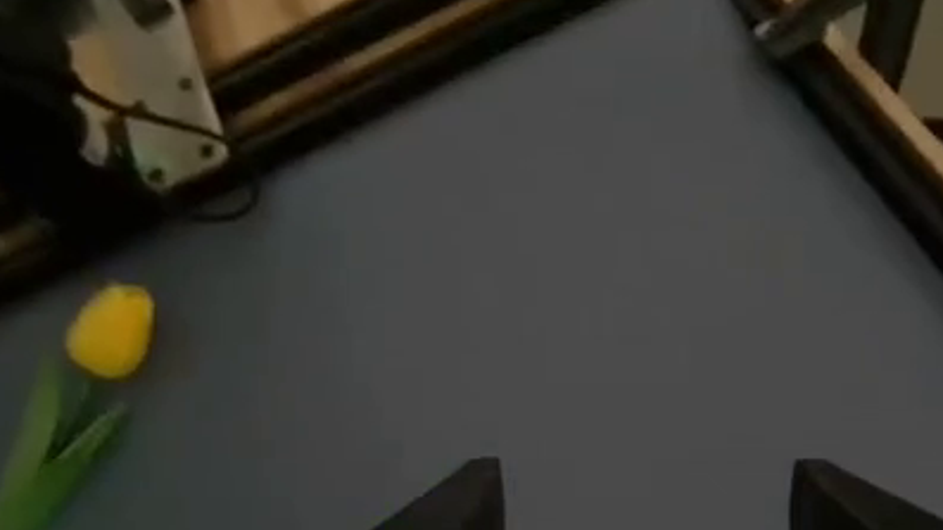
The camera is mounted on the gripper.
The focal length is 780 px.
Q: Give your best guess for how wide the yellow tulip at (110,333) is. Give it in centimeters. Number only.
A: 3.7
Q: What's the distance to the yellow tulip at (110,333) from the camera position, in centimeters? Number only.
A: 37.1
